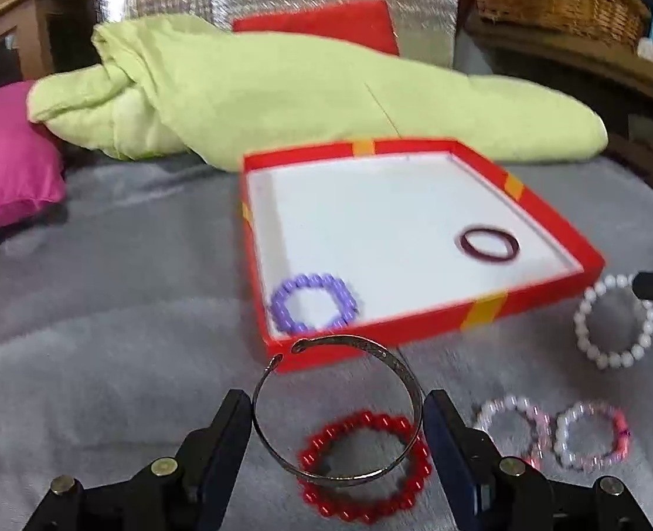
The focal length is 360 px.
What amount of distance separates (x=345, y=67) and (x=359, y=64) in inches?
0.79

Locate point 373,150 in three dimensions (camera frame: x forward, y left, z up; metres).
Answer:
(0.410, -0.055, 0.137)

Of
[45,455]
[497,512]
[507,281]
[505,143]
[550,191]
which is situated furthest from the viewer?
[505,143]

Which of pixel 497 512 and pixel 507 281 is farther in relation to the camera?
pixel 507 281

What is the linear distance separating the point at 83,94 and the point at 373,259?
39.4 cm

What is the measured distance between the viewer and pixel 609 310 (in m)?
0.223

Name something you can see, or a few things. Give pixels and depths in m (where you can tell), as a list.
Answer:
- purple bead bracelet (314, 303)
- red cushion (329, 23): 0.775 m
- white bead bracelet (616, 322)
- dark red bangle (490, 244)
- red box lid (528, 294): 0.214 m
- red bead bracelet (364, 507)

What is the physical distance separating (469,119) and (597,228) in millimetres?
213

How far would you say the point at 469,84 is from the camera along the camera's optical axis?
443 millimetres

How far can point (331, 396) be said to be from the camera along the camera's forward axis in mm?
185

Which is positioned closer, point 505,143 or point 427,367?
point 427,367

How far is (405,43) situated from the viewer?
86.7cm

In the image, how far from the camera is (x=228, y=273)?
10.57 inches

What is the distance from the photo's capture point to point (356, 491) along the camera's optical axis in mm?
142

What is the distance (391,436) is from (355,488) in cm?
3.3

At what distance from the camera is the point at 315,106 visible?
1.281 feet

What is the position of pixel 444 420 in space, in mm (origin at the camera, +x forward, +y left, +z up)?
(94, -34, -45)

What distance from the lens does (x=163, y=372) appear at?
196 mm
